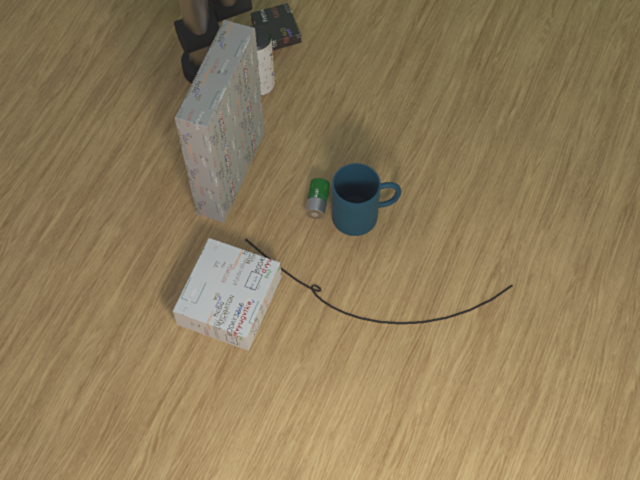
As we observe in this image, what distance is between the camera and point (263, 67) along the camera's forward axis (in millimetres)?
1704

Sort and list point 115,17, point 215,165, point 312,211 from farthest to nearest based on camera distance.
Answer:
point 115,17, point 312,211, point 215,165

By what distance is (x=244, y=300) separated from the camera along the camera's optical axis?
5.022ft

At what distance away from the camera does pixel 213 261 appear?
156.2cm

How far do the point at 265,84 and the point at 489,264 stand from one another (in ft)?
1.639

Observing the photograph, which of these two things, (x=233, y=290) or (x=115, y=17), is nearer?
(x=233, y=290)

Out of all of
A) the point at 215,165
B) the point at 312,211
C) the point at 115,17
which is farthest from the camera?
the point at 115,17

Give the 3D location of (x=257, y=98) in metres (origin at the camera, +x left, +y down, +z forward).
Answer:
(0.101, -0.230, 1.625)

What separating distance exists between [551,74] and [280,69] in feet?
1.597

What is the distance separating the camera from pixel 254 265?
155.9 cm

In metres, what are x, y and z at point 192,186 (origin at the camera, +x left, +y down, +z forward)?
(0.201, -0.085, 1.581)

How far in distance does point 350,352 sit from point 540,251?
1.173 ft

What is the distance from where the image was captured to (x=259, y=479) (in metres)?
1.457

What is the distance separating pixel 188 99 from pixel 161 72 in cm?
39.6

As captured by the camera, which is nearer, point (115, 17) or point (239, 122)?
point (239, 122)

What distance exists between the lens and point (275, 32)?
5.937 ft

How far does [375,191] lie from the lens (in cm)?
162.0

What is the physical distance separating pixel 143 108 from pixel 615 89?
0.838m

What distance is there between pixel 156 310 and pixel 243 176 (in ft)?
0.899

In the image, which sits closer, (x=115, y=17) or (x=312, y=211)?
(x=312, y=211)

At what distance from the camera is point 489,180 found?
1693 mm

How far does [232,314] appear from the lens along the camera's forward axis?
152.0cm

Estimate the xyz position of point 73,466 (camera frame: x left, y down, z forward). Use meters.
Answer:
(0.361, 0.332, 1.467)
